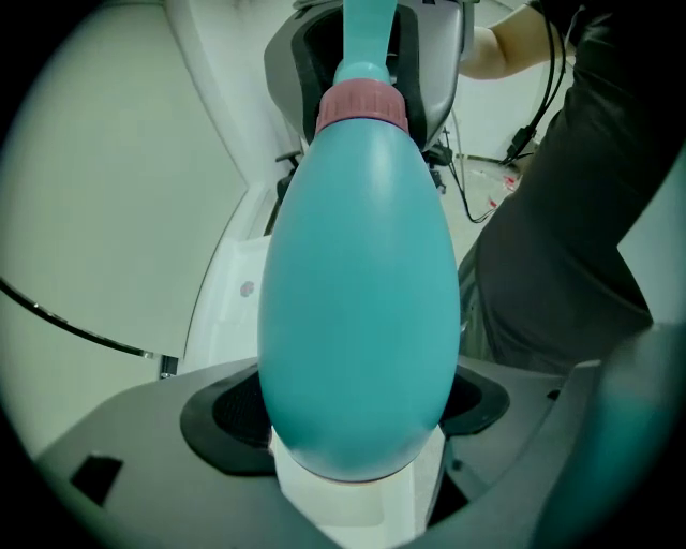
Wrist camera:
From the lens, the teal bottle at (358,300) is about 1.9 in away.
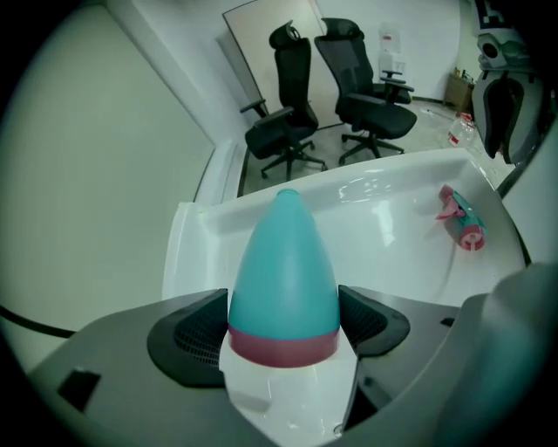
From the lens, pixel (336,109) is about 31.5 in away.
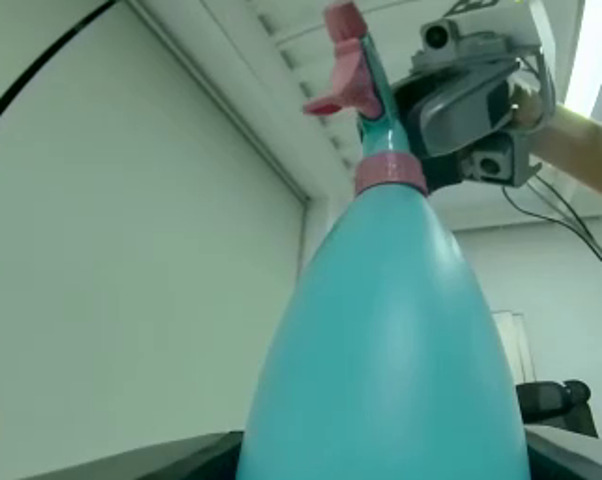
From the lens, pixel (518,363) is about 60.2 in away.
